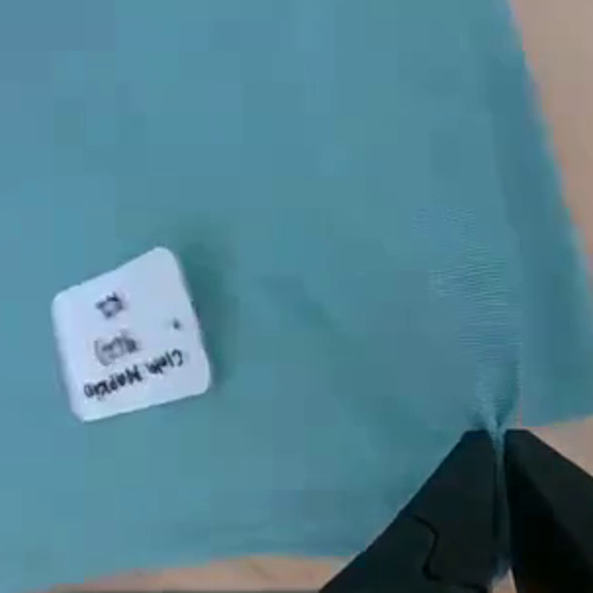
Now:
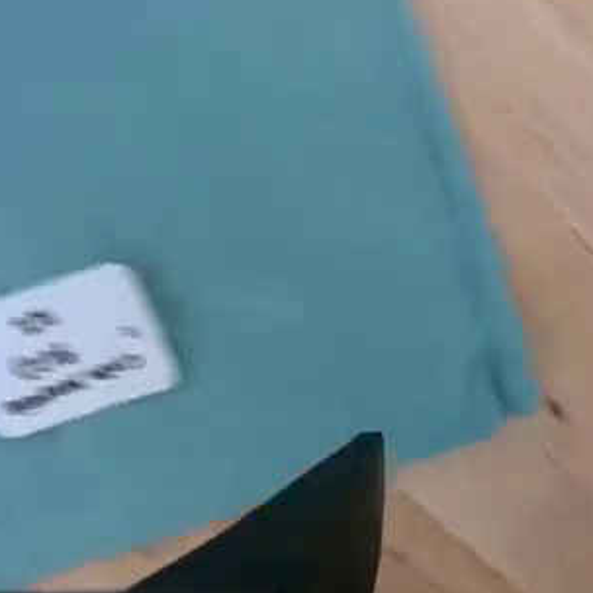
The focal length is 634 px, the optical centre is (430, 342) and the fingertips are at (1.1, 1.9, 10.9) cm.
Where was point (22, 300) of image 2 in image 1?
[104, 283]
